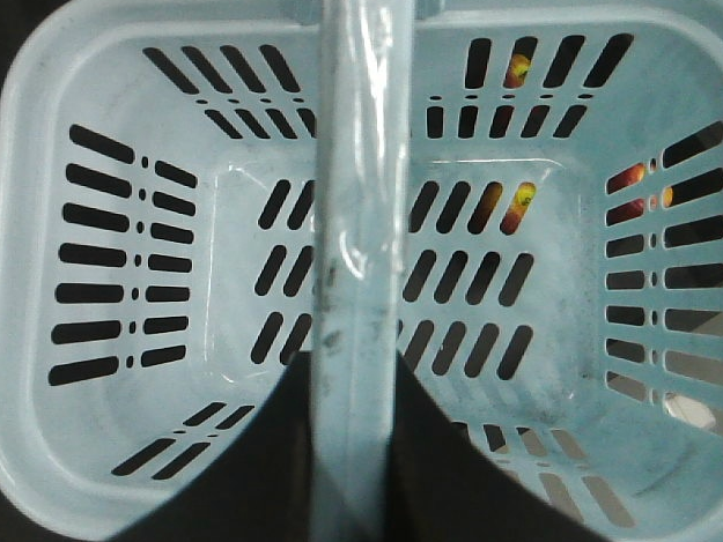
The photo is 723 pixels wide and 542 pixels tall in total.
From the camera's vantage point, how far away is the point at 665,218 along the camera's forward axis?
253 mm

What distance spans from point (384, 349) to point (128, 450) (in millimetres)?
214

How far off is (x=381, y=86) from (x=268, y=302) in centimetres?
27.6

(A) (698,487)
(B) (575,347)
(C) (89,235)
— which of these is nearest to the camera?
(A) (698,487)

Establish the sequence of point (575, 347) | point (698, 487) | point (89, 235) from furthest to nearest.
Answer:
point (575, 347)
point (89, 235)
point (698, 487)

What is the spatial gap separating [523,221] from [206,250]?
7.36 inches

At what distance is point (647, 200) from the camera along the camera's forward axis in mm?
269

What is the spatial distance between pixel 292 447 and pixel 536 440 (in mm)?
239

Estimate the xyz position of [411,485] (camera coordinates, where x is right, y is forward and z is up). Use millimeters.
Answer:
(6, 71, -26)

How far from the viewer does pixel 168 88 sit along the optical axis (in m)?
0.262

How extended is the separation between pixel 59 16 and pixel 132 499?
7.24 inches

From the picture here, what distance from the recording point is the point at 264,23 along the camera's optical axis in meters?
0.216

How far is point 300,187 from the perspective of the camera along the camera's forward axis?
344 millimetres

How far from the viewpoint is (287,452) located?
77 millimetres

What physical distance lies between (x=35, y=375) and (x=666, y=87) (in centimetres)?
27.0

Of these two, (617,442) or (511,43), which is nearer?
(511,43)

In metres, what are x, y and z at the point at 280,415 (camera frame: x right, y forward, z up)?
(-0.013, 0.089, -0.022)

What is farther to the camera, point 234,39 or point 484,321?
point 484,321

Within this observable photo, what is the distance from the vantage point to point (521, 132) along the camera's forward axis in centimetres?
30.2

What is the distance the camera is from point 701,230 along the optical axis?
0.236 meters

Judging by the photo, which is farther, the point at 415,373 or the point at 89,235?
the point at 415,373

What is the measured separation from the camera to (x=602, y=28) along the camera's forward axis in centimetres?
20.6

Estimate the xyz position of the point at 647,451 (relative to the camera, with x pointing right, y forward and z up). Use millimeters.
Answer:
(115, 240, -73)
